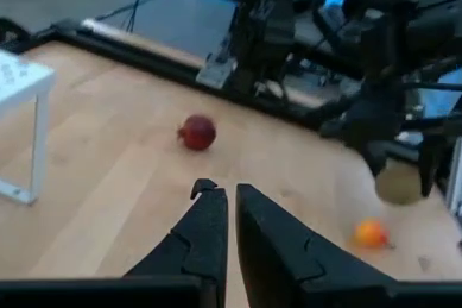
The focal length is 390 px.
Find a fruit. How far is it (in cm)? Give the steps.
Location: (196, 132)
Edge pixels: (185, 145), (210, 120)
Size in pixels = √((210 - 185)² + (145 - 120)²) = 35 px
Real size ≈ 4.8 cm
Distance from the camera = focal length × real size / size in pixels = 390 × 4.8 / 35 = 53.5 cm
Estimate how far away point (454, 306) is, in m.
0.035
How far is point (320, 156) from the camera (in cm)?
60.9
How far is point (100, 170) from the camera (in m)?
0.435
